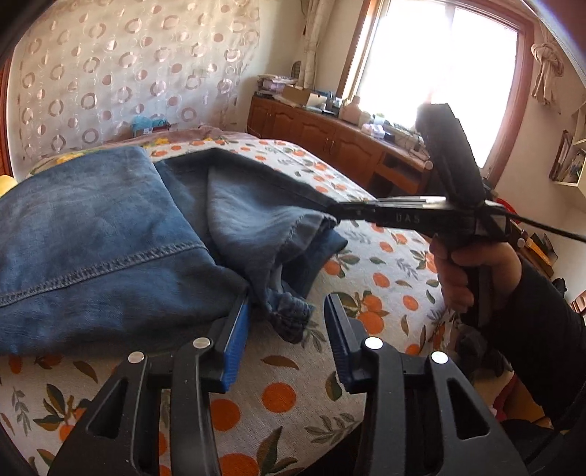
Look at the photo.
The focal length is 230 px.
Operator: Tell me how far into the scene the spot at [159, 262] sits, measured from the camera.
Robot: 129 millimetres, roughly.
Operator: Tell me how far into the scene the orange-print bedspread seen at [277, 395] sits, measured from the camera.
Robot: 115 millimetres, roughly.
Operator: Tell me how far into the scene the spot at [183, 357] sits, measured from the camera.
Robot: 67 millimetres, roughly.
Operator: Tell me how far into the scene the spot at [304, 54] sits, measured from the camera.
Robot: 1540 millimetres, roughly.
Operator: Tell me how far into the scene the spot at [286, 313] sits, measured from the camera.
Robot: 119 millimetres, roughly.
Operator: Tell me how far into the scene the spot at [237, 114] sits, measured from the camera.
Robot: 1857 millimetres, roughly.
